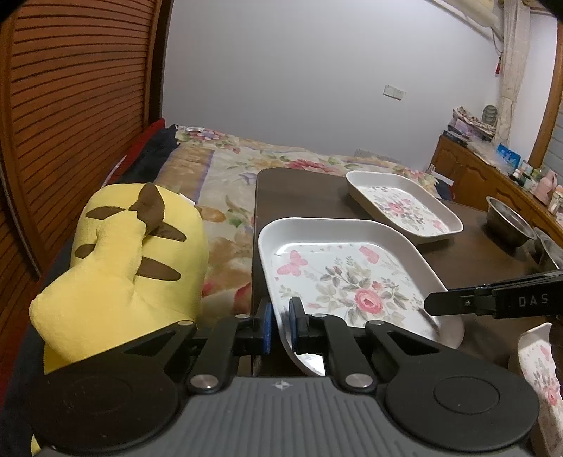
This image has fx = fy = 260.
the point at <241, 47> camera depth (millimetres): 1463
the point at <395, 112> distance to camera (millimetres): 1803
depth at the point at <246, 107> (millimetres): 1764
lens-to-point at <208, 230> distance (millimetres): 615
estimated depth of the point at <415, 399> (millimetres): 48
